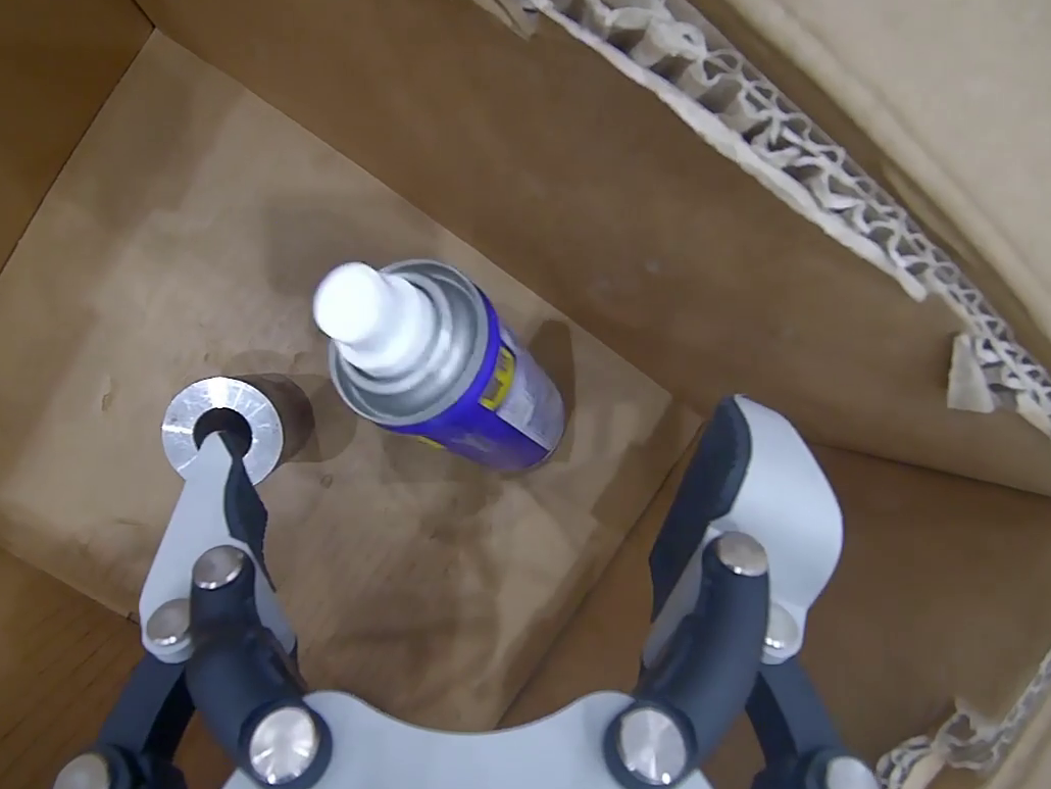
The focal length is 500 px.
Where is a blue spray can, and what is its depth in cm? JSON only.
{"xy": [421, 354], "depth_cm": 10.6}
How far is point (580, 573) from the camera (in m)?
0.23
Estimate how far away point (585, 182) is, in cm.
10.5
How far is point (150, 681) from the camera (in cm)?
7.5
